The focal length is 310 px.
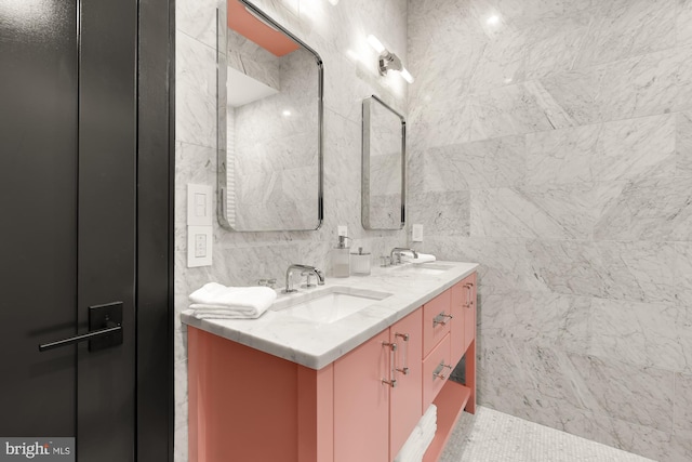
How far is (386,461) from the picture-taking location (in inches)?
37.0

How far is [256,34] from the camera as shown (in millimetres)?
1162

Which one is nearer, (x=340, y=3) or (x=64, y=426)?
(x=64, y=426)

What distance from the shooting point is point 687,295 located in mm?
1516

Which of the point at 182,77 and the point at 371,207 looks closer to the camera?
the point at 182,77

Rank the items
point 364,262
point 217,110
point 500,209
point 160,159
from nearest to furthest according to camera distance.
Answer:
point 160,159, point 217,110, point 364,262, point 500,209

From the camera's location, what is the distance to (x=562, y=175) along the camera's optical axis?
1.78 metres

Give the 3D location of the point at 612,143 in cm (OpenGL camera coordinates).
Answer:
(141, 46, -166)

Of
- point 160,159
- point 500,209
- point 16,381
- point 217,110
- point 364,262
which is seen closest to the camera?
point 16,381

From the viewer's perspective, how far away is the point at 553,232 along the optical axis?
5.96 ft

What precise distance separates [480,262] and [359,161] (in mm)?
1039

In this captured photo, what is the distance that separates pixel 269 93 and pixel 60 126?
0.70 m

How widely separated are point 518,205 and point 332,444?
174 cm

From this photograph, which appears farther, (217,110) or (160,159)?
(217,110)

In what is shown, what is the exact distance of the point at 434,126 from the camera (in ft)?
7.23

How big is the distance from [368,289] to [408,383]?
0.37m

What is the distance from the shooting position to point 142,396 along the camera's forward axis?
85 cm

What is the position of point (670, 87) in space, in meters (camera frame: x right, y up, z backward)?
(1.60, 0.71, -1.54)

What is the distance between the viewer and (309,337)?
73 cm

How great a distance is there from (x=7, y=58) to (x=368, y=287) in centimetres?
118

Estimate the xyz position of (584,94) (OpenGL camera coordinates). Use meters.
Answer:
(1.31, 0.75, -1.72)

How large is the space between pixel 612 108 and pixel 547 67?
422mm

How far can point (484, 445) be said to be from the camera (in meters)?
1.68
